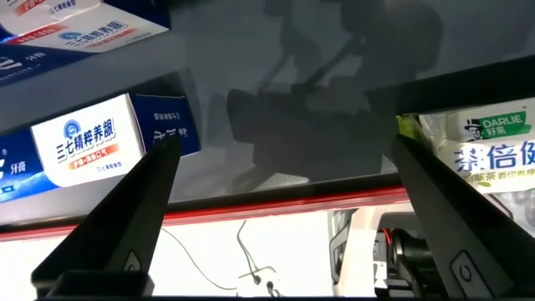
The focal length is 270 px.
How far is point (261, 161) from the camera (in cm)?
18.5
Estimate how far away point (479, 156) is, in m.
0.114
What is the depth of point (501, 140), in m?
0.110
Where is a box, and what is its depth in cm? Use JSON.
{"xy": [84, 147], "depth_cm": 14.7}
